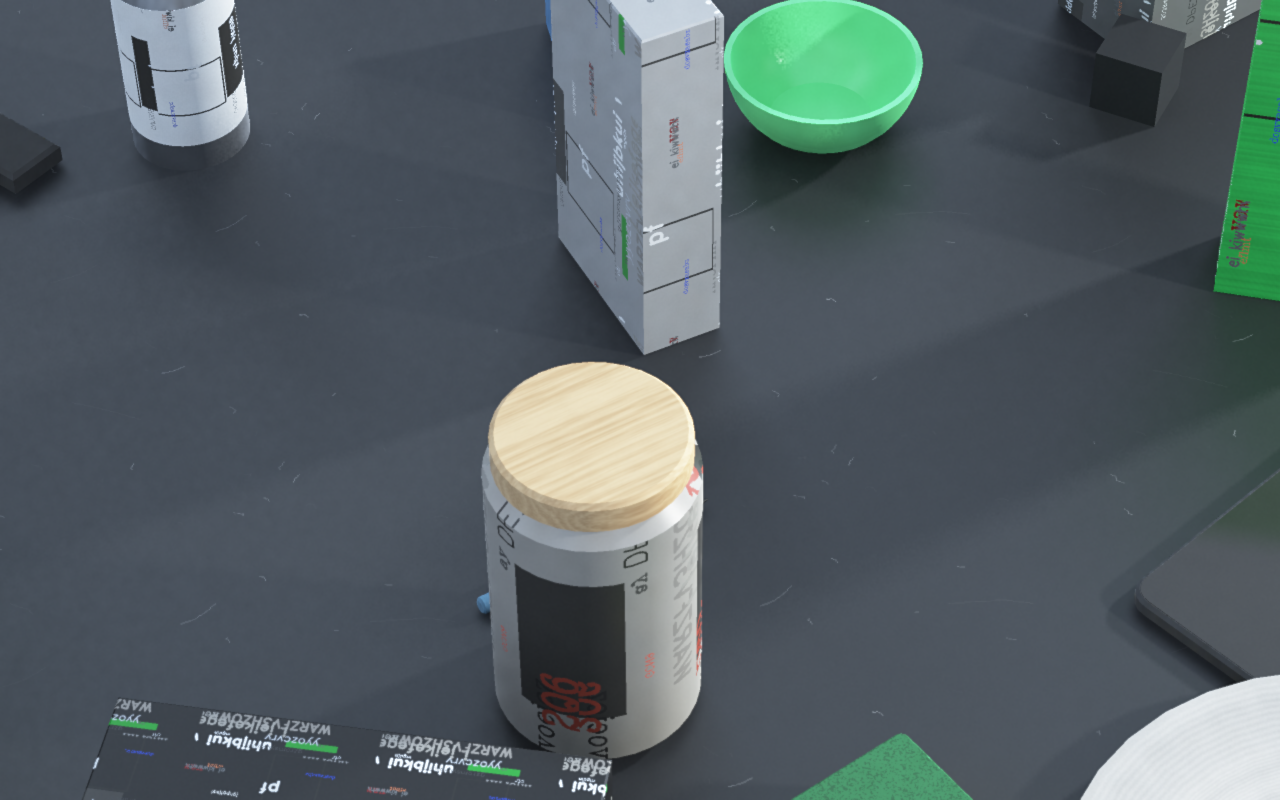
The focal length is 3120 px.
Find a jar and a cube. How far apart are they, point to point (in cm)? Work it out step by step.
Jar: pixel (594, 559), depth ≈ 111.8 cm
Cube: pixel (1137, 70), depth ≈ 144.9 cm
Gap in the image plane ≈ 32.4 cm
Depth gap = 144.9 - 111.8 = 33.1 cm
Straight-line distance = √(gap in the image plane² + depth gap²) = √(32.4² + 33.1²) = 46.3 cm
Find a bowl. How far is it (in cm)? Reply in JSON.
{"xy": [822, 73], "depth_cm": 148.5}
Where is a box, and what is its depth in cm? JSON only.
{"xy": [642, 158], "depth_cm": 128.1}
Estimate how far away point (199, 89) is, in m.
1.418
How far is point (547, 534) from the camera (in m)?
1.117
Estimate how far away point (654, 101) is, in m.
1.263
